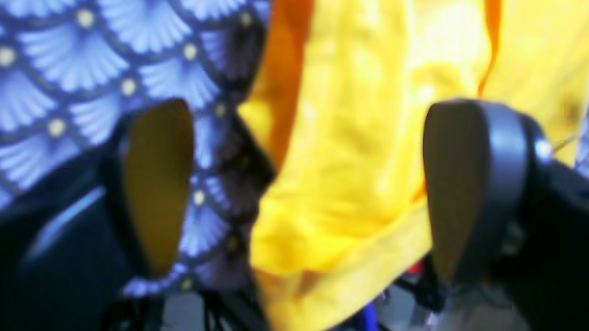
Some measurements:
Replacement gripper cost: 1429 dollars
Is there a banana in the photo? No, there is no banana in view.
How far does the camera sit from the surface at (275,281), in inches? 5.8 inches
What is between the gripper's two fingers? Yellow cloth
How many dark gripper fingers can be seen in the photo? Two
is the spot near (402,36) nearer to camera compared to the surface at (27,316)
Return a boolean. false
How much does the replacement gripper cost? The replacement gripper costs 1429 dollars.
